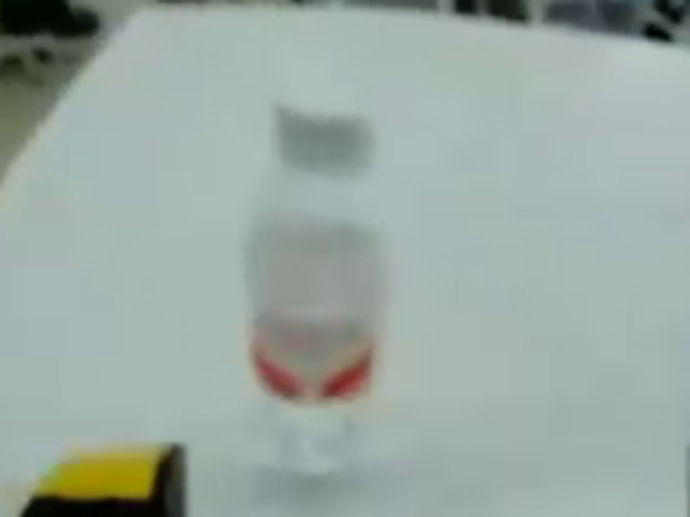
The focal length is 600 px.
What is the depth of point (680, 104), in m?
0.803
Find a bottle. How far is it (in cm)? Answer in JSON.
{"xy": [314, 238], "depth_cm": 18.7}
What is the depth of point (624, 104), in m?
0.756
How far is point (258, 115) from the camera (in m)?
0.561
